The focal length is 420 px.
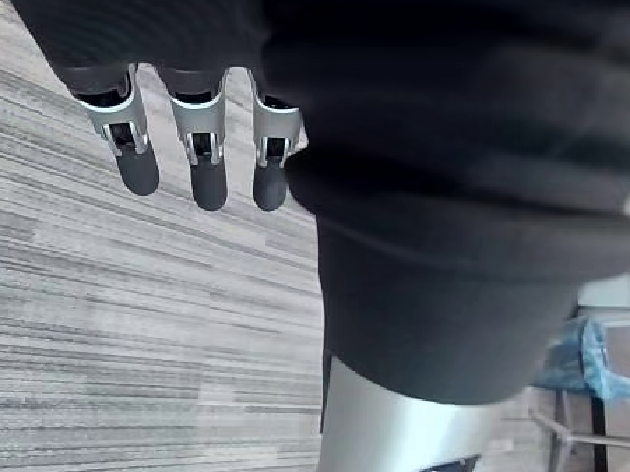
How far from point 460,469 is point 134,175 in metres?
0.149

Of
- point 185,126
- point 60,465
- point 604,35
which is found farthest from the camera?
point 60,465

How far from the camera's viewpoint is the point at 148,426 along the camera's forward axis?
0.605 meters

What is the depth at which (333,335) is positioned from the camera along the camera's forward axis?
79mm

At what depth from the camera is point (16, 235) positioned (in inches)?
20.46

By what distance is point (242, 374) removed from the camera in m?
0.736

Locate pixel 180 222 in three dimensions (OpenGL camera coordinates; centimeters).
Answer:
(-22.8, 2.1, -69.0)

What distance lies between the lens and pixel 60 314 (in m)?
0.543

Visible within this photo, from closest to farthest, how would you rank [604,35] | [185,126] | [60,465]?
[604,35] → [185,126] → [60,465]

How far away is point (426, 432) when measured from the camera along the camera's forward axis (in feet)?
0.243

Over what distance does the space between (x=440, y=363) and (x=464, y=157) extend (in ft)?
0.110

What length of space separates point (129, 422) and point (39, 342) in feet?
0.570

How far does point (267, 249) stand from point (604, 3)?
78.4 centimetres

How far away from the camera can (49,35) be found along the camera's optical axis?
79 mm

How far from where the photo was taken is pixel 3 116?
53.0 centimetres

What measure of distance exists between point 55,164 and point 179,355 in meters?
0.338

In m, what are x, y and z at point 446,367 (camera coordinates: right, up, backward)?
(0.021, -0.022, -0.069)

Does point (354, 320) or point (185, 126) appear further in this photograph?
point (185, 126)

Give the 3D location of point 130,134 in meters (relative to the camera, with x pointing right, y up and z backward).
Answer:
(-0.066, 0.035, -0.146)

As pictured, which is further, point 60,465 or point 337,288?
point 60,465

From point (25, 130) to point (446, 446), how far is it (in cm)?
64.9

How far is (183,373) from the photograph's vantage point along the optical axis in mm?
656

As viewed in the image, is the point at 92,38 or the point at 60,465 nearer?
the point at 92,38
